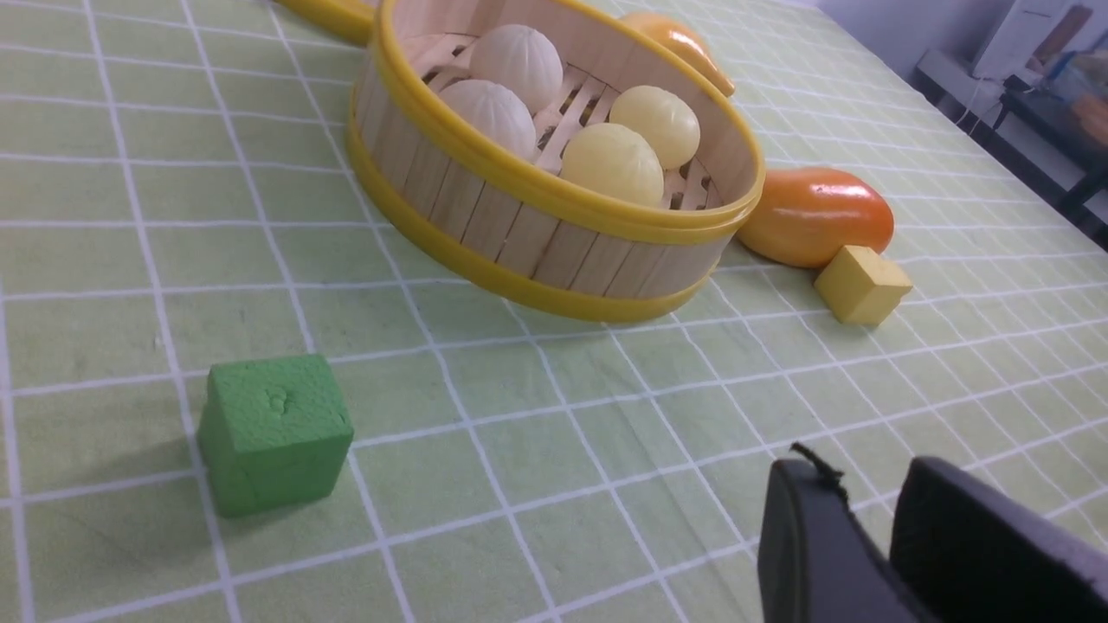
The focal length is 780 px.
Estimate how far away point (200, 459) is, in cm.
24.9
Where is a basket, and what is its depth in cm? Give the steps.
Position in the image: (594, 258)
Edge pixels: (362, 68), (732, 237)
Span in the image = sqrt((732 - 362)^2 + (237 - 68)^2) = 407 px
Physical span: about 19.4 cm
Depth = focal length * physical span / span in the image = 780 * 19.4 / 407 = 37.2 cm
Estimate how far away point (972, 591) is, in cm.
9.3
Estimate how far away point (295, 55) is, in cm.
43.1
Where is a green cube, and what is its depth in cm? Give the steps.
Position in the image: (274, 435)
Edge pixels: (199, 446), (348, 414)
Span in the image = sqrt((348 - 199)^2 + (446 - 414)^2) = 152 px
Physical span: about 4.8 cm
Depth = focal length * physical span / span in the image = 780 * 4.8 / 152 = 24.6 cm
